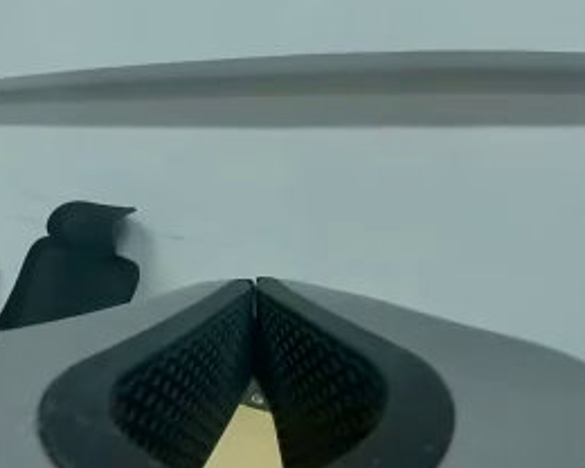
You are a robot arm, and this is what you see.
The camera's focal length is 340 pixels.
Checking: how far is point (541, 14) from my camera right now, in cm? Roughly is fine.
I'd say 68 cm.
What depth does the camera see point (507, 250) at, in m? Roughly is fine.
The camera is 0.89 m from point (507, 250).
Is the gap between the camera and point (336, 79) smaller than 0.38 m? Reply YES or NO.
NO
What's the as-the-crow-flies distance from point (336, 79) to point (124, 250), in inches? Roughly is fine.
Just about 34 in.
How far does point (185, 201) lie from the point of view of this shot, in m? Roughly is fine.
The camera is 1.01 m from point (185, 201).
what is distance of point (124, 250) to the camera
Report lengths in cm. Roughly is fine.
Depth: 105 cm.
